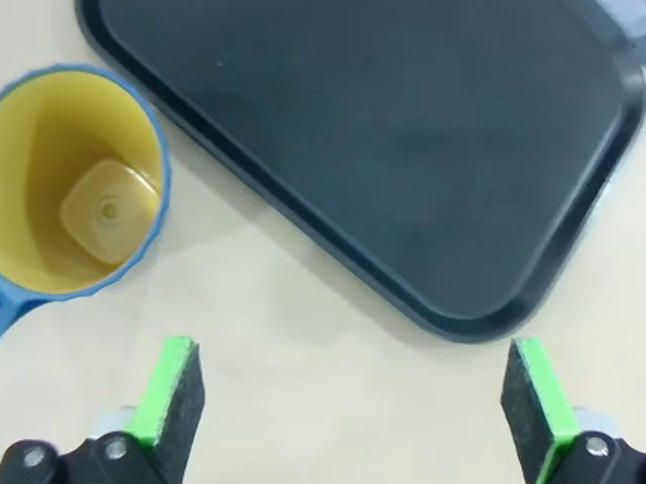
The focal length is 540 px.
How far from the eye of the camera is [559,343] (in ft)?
1.098

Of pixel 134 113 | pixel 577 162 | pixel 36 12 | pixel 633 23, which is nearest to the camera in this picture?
pixel 134 113

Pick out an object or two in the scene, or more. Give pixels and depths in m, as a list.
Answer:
- short dark blue cup (63, 200): 0.267 m

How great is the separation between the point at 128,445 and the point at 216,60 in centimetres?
24.1

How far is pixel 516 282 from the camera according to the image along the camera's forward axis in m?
0.325

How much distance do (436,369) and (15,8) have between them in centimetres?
33.5

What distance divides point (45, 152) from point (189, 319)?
0.119 meters

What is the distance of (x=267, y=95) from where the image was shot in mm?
294

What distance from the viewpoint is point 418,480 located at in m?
0.312

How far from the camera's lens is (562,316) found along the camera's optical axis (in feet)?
1.101

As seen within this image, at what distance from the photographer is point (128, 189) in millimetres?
279

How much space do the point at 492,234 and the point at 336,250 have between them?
10.4cm

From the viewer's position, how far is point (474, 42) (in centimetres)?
32.2

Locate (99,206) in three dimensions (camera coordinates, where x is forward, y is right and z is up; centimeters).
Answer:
(27.5, -12.1, 1.8)

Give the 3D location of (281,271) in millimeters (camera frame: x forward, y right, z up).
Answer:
(297, -23, -17)

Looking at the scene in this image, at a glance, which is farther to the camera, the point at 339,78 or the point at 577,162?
the point at 577,162

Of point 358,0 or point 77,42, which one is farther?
point 358,0

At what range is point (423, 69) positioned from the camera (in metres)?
0.314
